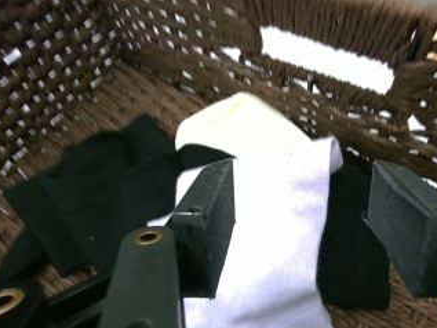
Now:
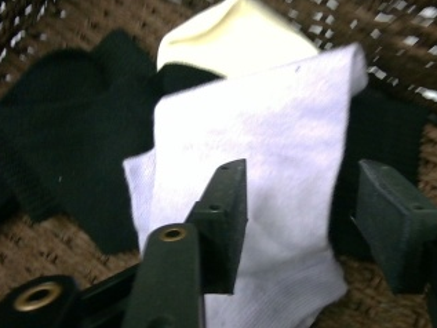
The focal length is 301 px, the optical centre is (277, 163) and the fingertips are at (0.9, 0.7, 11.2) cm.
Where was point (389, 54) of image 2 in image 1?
[360, 139]
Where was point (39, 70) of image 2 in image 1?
[79, 148]
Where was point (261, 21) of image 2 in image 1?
[261, 110]
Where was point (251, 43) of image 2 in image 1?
[253, 128]
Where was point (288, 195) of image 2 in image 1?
[284, 250]
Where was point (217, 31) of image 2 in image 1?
[226, 117]
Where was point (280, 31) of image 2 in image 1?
[276, 118]
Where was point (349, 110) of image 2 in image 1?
[329, 185]
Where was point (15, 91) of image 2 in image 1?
[62, 166]
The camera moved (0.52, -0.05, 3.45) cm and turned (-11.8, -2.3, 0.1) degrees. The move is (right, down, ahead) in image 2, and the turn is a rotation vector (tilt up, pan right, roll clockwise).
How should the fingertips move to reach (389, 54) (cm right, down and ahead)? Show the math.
In image 1: (360, 139)
Lens distortion: small
With the camera's turn undone = (360, 139) rotated by (11.8, 2.3, -0.1) degrees = (377, 74)
Shift in y = 74 - 54 = 20 px
Pixels from centre = 74 - 163 = -89 px
Depth = (focal length * move down - pixels from centre * move ahead) / shift = (301 * (-0.05) - (-89) * 3.45) / 20 = (-15.05 - (-307.05)) / 20 = 292 / 20 = 14.6 cm
Right of the camera = (x - centre x) * depth / focal length = (389 - 277) * 14.6 / 301 = 5.4 cm
Down from the camera = (y - centre y) * depth / focal length = (54 - 163) * 14.6 / 301 = -5.3 cm
Offset = (right, down, depth) - fingertips = (5.4, -5.3, 14.6) - (0.9, 0.7, 11.2) = (4.5, -6.0, 3.4) cm
Between the fingers? no
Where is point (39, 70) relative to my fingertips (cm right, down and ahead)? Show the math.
In image 1: (79, 148)
Lens distortion: small
With the camera's turn undone = (79, 148) rotated by (11.8, 2.3, -0.1) degrees = (90, 86)
Shift in x = 90 - 39 = 51 px
Pixels from centre = 90 - 277 = -187 px
Depth = (focal length * move right - pixels from centre * move ahead) / shift = (301 * 0.52 - (-187) * 3.45) / 51 = (156.52 - (-645.15)) / 51 = 801.67 / 51 = 15.7 cm
Right of the camera: about -12.6 cm
Down from the camera: about -4.9 cm
Offset = (right, down, depth) - fingertips = (-12.6, -4.9, 15.7) - (0.9, 0.7, 11.2) = (-13.5, -5.6, 4.5) cm
Between the fingers? no
